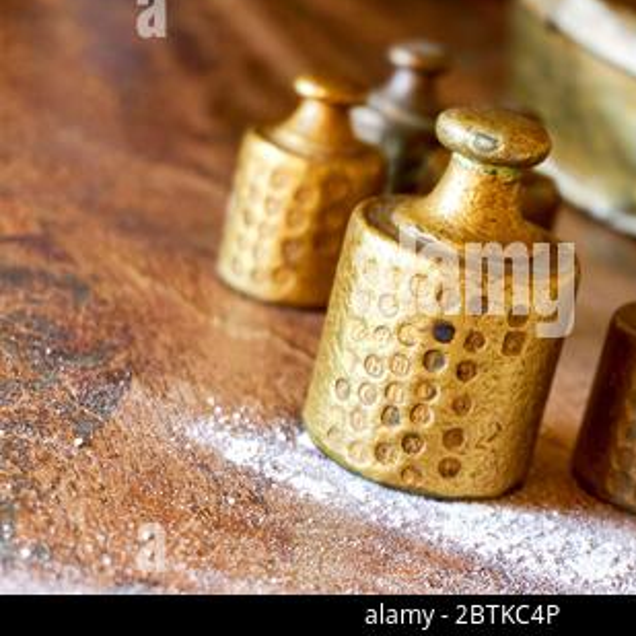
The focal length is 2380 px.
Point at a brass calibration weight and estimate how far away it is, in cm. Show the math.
Position in the image: (439, 357)
Opposite edges: (406, 488), (484, 110)
Apparent size = √((484 - 406)² + (488 - 110)²) = 386 px
Actual size ≈ 4.7 cm
Depth = focal length · actual size / apparent size = 2380 · 4.7 / 386 = 29.0 cm
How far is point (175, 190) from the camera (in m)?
0.384
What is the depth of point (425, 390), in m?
0.287
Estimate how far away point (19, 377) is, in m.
0.296
